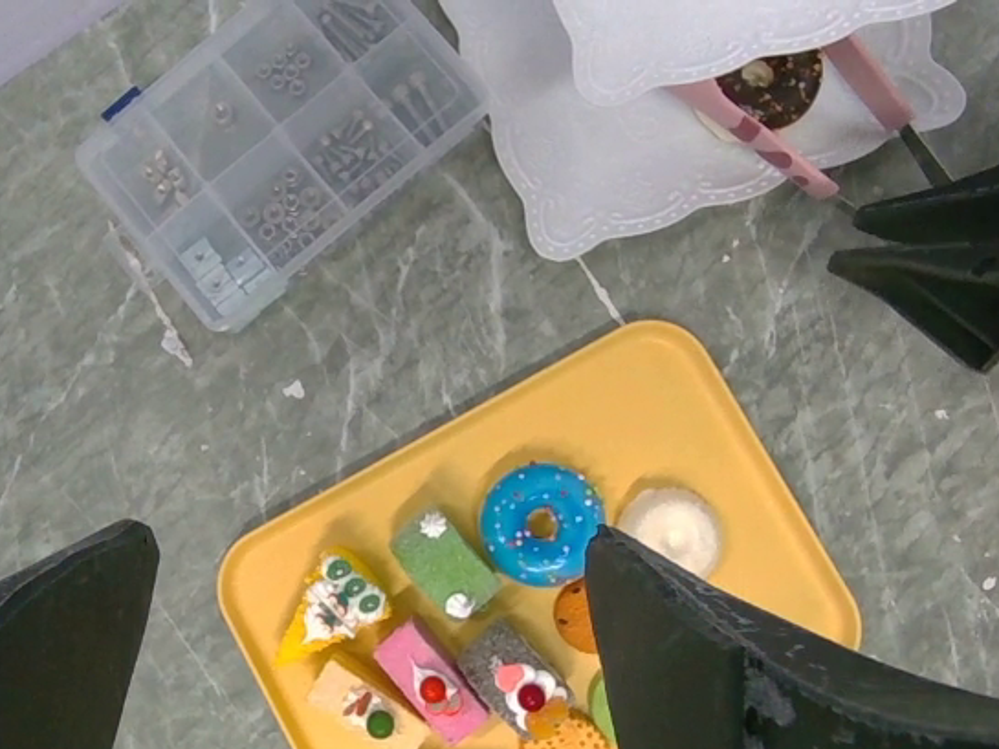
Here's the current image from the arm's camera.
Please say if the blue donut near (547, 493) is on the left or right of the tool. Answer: Right.
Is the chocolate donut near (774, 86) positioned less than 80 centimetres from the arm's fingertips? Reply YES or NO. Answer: YES.
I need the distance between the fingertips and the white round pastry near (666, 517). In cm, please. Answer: 30.7 centimetres.
